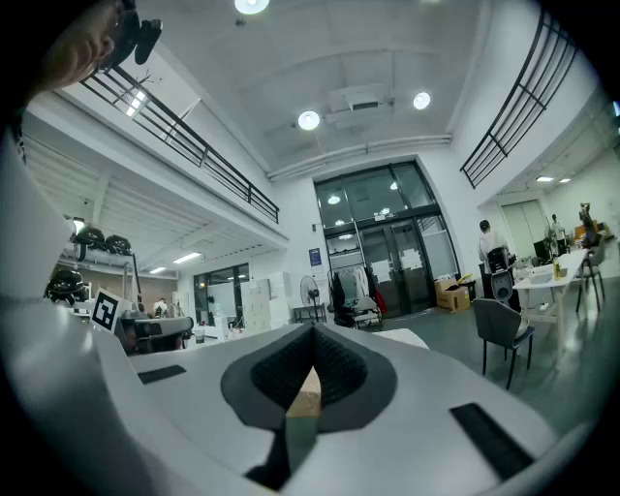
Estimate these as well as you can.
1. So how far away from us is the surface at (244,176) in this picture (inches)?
Estimated at 117.4 in.
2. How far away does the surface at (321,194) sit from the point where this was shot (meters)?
I'd estimate 4.565 m.
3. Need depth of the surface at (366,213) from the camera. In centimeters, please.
Roughly 408.0 cm from the viewpoint.
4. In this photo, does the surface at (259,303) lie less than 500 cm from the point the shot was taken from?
yes
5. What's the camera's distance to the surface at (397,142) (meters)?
Looks like 3.501 m.
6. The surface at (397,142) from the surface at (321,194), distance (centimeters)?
approx 292.7 cm
